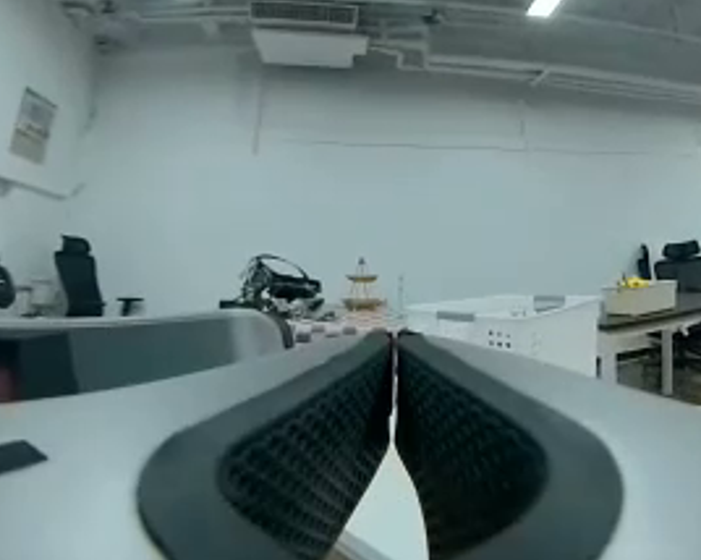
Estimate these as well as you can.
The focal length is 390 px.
Out of the point at (592,179) and the point at (605,323), which is closer in?

point at (605,323)

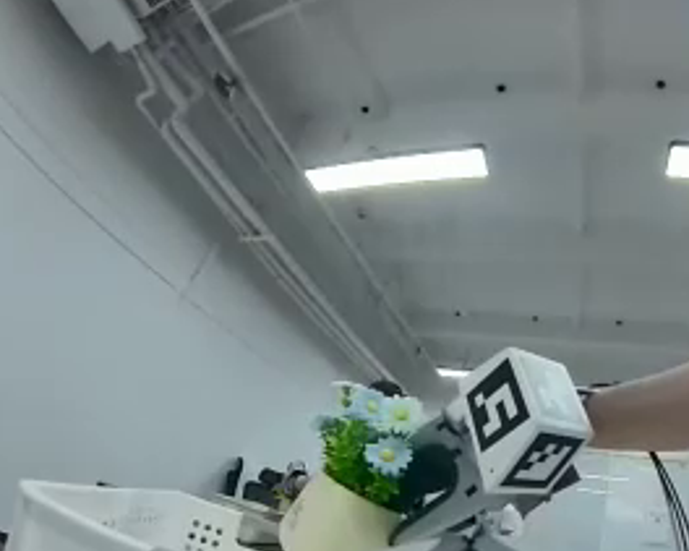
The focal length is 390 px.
Out of the point at (473,265) and the point at (625,97), which is closer in?

point at (625,97)

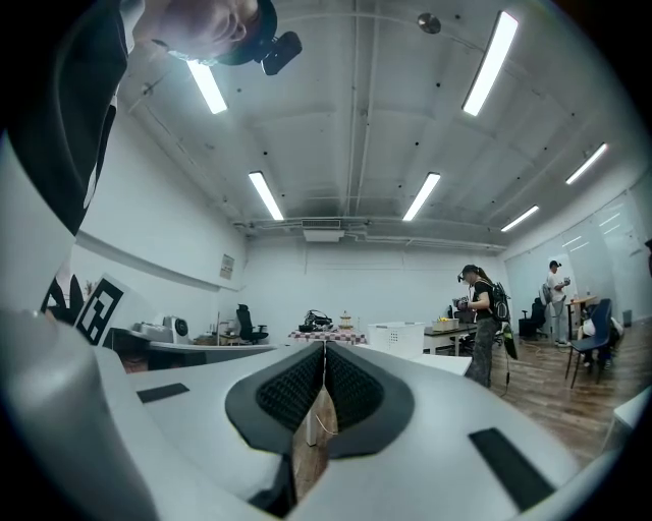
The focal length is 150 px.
Out of the point at (226,210) and the basket @ (400,339), which is closer in?

basket @ (400,339)

